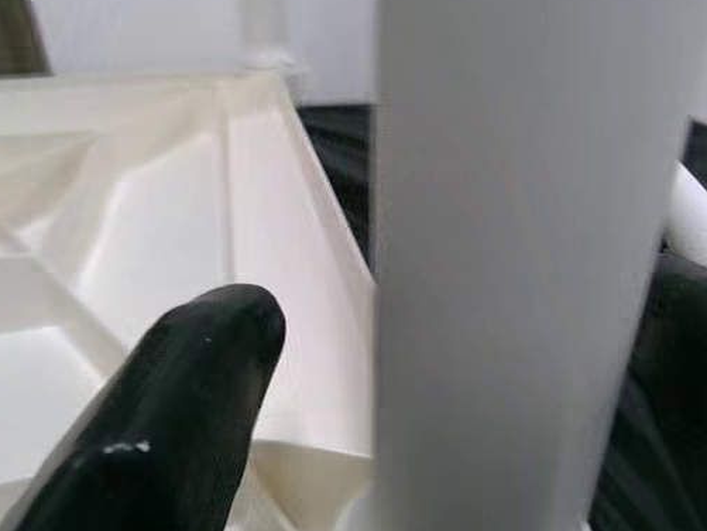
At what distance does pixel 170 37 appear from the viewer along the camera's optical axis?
1.457ft

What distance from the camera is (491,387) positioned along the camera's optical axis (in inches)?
2.71

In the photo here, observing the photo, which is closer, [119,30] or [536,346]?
[536,346]

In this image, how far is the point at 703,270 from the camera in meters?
0.07

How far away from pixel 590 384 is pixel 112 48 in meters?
0.46

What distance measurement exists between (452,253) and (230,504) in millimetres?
49

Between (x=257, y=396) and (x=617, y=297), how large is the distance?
56mm

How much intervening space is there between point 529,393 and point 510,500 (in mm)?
18

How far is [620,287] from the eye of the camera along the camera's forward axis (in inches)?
2.73

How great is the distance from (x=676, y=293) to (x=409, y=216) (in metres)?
0.04

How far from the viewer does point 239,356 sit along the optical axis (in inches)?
3.22

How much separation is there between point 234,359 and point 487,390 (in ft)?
0.11

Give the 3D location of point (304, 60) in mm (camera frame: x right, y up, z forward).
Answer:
(-41, 171, 467)

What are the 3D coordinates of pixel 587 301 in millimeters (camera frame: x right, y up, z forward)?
(28, -4, 66)

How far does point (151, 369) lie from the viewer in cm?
6.9

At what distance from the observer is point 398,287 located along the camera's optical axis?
0.226 ft

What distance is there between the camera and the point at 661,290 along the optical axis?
75mm

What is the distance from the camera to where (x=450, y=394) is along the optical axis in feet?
0.23

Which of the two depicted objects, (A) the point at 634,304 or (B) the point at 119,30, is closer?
(A) the point at 634,304

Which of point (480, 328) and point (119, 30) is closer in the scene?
point (480, 328)

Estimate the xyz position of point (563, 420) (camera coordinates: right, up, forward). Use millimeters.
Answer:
(28, -21, 74)
